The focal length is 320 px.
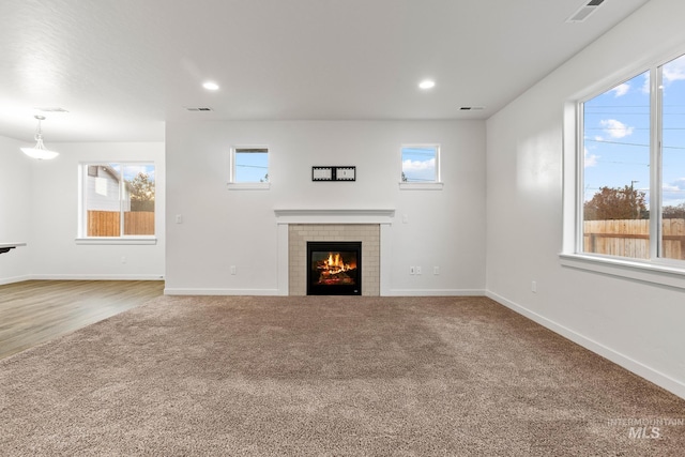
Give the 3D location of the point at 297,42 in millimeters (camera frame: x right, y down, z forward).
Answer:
(-390, -1597, 2775)

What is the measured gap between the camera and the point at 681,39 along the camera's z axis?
210 centimetres

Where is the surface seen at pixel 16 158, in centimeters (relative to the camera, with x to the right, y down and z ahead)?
(-617, -132, 613)

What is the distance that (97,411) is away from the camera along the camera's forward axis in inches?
73.1

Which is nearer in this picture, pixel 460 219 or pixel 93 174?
pixel 460 219

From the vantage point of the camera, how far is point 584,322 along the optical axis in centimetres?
290

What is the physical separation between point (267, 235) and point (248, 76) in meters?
2.31

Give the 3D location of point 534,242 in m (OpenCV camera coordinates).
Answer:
(2.19, 0.16, 3.69)

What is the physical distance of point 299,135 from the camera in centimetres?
495

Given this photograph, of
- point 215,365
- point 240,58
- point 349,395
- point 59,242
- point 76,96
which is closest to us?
point 349,395

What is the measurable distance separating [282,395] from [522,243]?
3.31 m

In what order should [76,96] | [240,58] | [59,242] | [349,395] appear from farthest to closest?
[59,242], [76,96], [240,58], [349,395]

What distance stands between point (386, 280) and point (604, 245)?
2712 mm

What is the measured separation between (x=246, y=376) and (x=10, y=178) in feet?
22.7

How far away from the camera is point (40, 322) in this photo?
3607 millimetres

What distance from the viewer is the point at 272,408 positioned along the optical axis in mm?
1895

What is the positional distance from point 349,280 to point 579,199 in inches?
122

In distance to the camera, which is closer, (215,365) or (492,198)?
(215,365)

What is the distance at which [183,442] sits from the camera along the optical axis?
1.59m

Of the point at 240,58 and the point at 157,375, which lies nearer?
the point at 157,375

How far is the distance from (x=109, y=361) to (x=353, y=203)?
11.3 ft

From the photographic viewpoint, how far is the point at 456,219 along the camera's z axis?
4.92 meters

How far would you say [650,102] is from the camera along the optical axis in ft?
7.86
